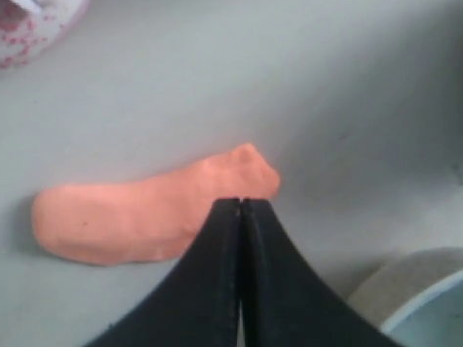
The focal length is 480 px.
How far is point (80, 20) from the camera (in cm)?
16.2
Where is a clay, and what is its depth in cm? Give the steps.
Position in the image: (146, 220)
Edges: (37, 240), (278, 185)
Span in pixels = √((278 - 37)² + (240 - 185)²) = 247 px
Physical span ≈ 8.5 cm
Distance = focal length · physical span / span in pixels = 480 · 8.5 / 247 = 16.5 cm
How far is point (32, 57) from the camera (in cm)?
13.1
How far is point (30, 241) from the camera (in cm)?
17.2
